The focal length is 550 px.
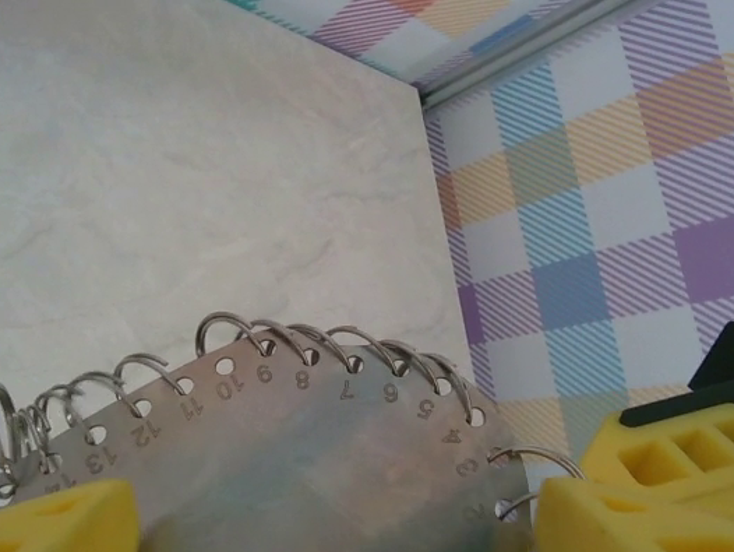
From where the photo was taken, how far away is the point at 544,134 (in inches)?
30.08

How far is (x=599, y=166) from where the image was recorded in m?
0.720

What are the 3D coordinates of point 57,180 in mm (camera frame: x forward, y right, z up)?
(374, -218, 67)

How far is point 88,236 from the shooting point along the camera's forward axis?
38.1 centimetres

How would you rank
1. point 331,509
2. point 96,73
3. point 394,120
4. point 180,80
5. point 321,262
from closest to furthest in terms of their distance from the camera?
1. point 331,509
2. point 96,73
3. point 180,80
4. point 321,262
5. point 394,120

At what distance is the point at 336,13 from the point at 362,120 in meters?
0.122

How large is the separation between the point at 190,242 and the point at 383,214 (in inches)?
10.93

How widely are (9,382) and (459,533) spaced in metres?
0.323

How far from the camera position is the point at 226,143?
0.504m

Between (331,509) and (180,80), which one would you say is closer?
(331,509)

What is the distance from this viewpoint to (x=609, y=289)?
2.320 feet

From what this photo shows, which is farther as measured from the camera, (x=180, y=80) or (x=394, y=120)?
(x=394, y=120)

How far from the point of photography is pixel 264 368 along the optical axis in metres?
0.113

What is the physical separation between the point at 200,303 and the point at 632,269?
526 millimetres

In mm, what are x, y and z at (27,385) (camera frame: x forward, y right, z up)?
(326, -213, -68)

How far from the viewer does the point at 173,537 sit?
0.092 metres

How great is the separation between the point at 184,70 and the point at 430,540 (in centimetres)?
48.6

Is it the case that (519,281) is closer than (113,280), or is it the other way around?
(113,280)

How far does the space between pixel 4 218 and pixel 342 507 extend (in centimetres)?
34.4

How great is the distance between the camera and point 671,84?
67.0 centimetres

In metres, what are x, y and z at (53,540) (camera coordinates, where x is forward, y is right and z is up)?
(0.066, -0.040, -0.034)

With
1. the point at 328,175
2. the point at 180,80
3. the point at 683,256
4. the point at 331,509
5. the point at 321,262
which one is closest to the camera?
the point at 331,509

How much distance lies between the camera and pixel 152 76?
459 mm
